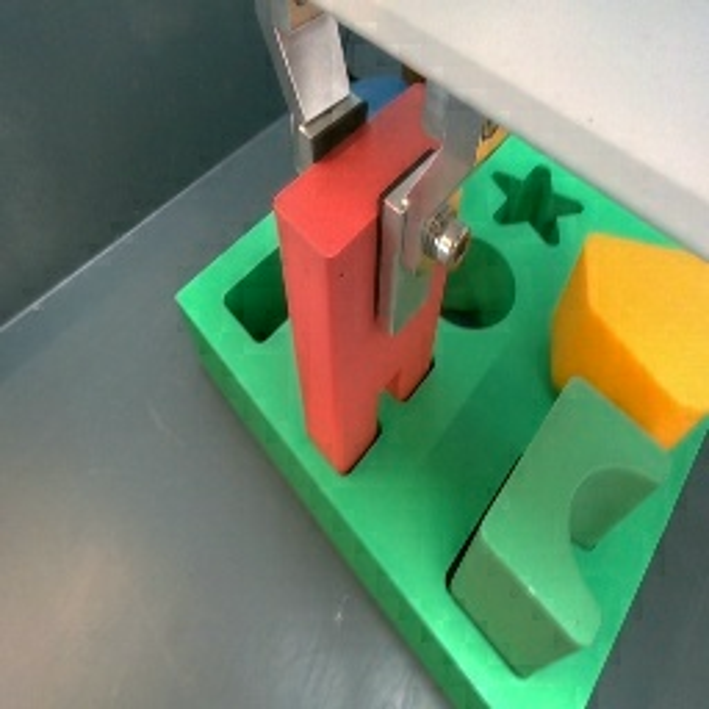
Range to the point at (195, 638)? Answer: About 20.6 cm
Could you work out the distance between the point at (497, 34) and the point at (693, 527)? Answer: About 24.8 cm
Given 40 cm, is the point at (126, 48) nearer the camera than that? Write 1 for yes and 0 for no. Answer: 1
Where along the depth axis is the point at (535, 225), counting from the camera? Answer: About 26.5 cm
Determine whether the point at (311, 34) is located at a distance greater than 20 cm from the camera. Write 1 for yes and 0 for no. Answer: 0
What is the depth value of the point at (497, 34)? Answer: About 6.7 cm
